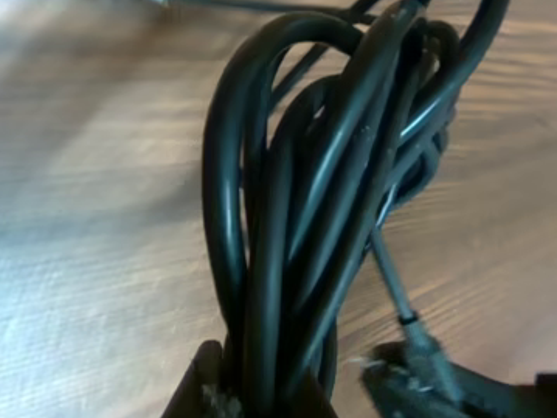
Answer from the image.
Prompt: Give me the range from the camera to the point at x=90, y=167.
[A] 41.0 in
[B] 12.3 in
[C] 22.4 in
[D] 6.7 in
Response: D

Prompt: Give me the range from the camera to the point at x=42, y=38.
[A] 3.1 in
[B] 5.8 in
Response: B

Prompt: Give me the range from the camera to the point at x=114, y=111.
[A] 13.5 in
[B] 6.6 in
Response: B

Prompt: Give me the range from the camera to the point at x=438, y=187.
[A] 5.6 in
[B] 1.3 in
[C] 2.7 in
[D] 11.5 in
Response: D

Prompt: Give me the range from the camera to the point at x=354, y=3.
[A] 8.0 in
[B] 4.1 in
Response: A

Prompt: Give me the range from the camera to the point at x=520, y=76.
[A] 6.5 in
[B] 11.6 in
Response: B

